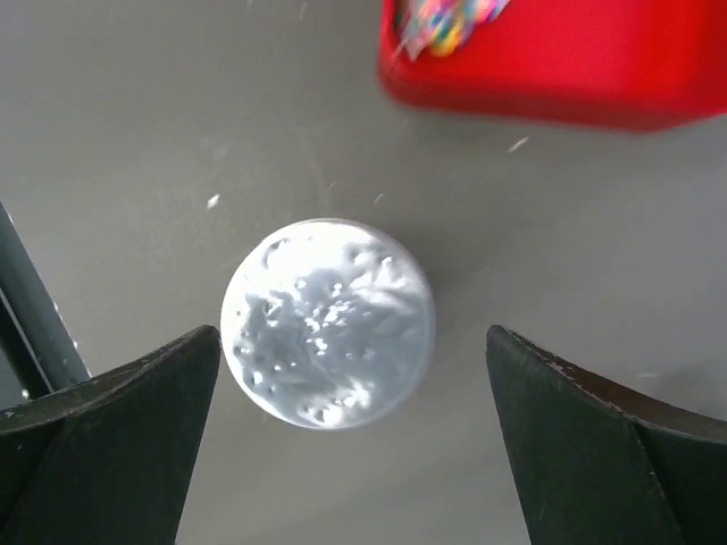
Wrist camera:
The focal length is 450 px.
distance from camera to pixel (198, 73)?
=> 25.9 cm.
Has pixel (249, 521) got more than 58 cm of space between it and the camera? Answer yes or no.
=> No.
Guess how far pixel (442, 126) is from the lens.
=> 26.4 cm.
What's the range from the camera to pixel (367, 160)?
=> 26.6 cm.
